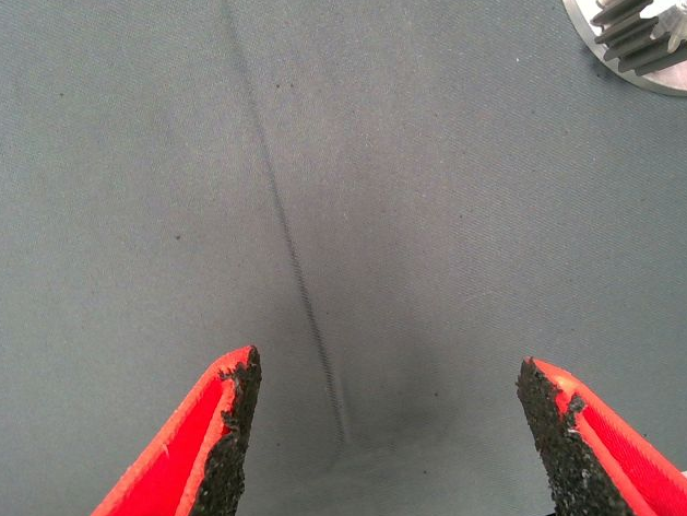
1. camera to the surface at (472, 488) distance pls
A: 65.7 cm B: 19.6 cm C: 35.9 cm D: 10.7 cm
B
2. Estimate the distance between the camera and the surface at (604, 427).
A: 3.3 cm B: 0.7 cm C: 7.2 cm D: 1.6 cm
C
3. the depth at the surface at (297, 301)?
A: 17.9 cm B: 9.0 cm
A
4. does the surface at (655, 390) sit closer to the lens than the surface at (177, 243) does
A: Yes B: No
B
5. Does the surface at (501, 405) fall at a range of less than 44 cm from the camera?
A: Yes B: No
A
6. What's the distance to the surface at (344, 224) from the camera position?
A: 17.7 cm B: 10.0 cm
A
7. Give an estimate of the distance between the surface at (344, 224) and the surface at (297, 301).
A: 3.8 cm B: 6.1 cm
A
